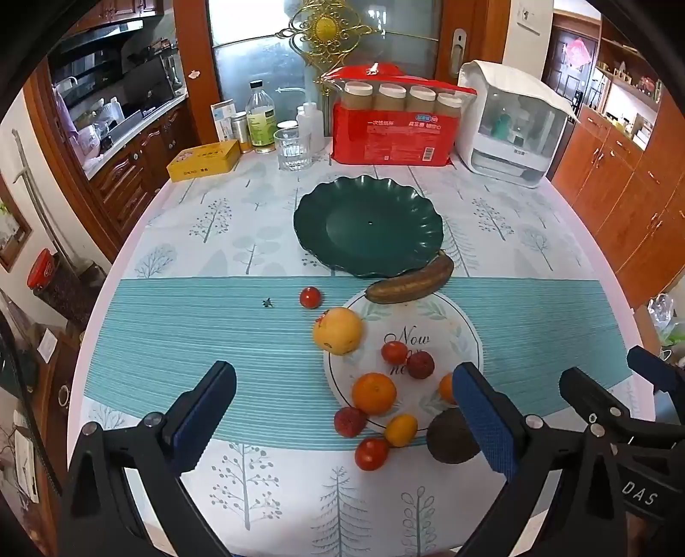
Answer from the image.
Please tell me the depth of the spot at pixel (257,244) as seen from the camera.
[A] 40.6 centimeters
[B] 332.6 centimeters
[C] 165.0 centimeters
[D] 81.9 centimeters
[A]
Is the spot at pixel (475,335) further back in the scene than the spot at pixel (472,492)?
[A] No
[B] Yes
[B]
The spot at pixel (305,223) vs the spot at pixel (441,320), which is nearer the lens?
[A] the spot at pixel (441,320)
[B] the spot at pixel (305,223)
[A]
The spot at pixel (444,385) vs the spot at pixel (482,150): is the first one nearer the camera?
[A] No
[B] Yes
[B]
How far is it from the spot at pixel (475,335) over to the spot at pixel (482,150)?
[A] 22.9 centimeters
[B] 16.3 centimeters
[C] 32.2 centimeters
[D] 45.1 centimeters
[D]
